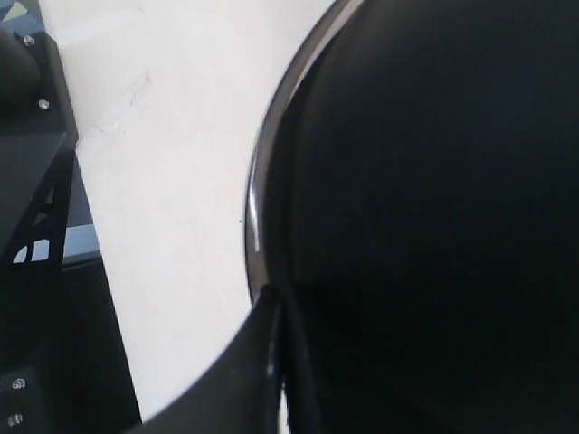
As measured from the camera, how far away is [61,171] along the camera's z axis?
418 mm

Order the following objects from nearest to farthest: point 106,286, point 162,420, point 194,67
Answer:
point 162,420 < point 106,286 < point 194,67

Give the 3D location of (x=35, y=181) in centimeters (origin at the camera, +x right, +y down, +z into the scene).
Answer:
(-22.5, -1.6, 40.1)

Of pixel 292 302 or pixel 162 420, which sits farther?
pixel 292 302

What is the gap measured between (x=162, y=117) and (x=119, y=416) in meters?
0.270

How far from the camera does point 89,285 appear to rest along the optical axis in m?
0.401

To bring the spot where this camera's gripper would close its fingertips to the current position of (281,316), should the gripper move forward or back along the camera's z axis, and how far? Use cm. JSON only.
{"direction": "back", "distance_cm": 2.2}

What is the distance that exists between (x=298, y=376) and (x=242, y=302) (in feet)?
1.077

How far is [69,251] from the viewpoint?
1.336 ft

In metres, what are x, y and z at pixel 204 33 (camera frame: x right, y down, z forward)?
(-0.085, -0.168, 0.455)

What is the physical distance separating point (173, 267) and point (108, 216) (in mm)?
78

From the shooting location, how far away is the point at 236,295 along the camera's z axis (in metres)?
0.398

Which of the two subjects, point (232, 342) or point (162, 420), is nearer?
point (162, 420)

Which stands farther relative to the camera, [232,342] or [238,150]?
[238,150]

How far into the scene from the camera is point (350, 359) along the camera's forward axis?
0.265ft

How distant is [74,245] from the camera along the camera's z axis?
409mm

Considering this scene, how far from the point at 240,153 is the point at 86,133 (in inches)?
5.87

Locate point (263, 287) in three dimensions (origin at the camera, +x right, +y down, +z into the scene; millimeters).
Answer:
(-6, 23, 114)

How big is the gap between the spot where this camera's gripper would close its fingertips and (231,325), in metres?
0.287

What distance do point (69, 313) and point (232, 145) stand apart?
0.209 meters

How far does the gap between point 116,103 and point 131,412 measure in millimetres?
283

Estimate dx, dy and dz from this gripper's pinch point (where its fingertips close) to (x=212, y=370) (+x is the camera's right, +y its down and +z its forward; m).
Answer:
(-0.013, -0.002, -0.043)

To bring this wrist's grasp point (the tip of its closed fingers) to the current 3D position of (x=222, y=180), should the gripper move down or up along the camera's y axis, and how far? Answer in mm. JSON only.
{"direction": "up", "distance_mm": 50}

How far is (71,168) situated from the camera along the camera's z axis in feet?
1.388

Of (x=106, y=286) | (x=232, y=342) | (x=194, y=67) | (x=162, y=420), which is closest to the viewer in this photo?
(x=162, y=420)

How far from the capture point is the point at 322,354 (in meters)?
0.082

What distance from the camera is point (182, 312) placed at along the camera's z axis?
39.4 centimetres
